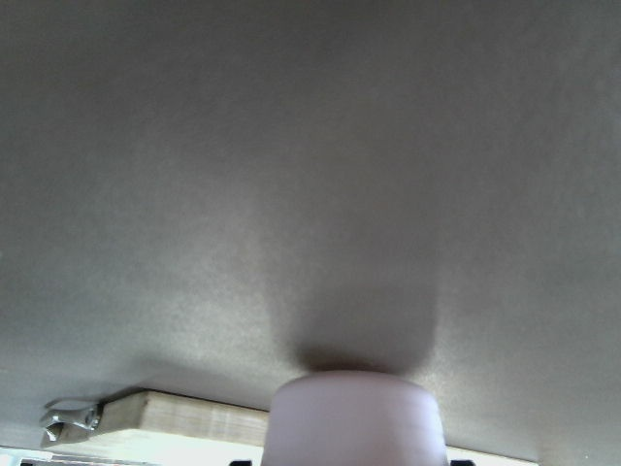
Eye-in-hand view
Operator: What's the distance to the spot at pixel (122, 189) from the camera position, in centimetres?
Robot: ~7.1 cm.
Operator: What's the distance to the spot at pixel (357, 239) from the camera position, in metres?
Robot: ~0.079 m.
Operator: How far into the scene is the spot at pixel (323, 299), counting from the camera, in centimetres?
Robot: ~10.3 cm.
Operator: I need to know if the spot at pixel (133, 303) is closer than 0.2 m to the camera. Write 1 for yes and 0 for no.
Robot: 1
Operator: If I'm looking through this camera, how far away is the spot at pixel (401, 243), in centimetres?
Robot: ~8.0 cm.
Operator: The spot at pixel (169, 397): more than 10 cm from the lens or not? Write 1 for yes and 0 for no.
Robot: 1
